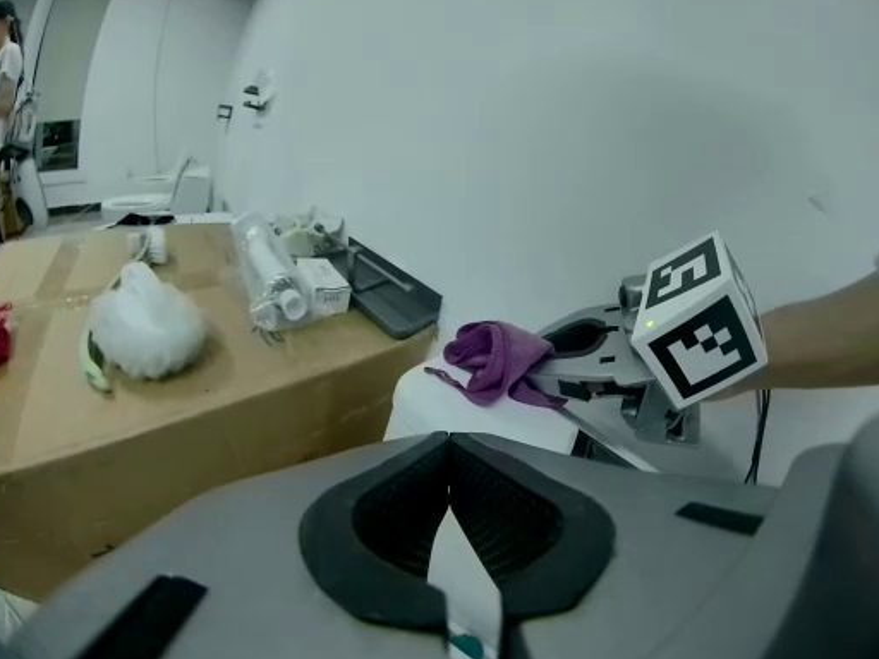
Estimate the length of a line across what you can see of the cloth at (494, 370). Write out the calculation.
Actual span ≈ 6.8 cm
Opposite edges: (493, 402), (496, 322)
Apparent span = √((496 − 493)² + (402 − 322)²) = 80 px
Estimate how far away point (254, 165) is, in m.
0.98
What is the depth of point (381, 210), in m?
0.50
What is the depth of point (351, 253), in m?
0.42
